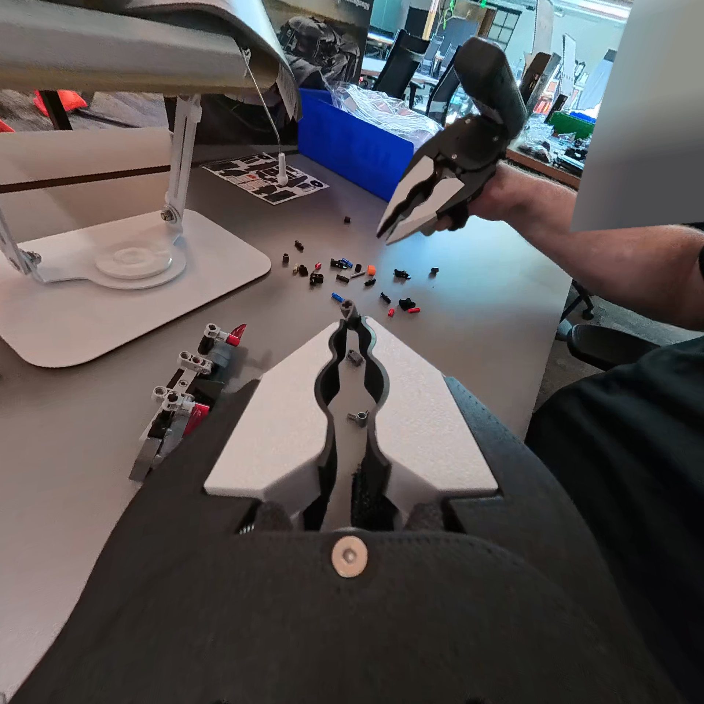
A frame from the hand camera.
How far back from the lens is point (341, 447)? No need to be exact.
22 cm
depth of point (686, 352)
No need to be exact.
23 cm
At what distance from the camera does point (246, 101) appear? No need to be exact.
54 cm
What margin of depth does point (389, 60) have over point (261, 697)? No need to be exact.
182 cm
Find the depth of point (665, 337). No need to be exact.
198 cm
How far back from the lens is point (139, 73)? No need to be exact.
18 cm
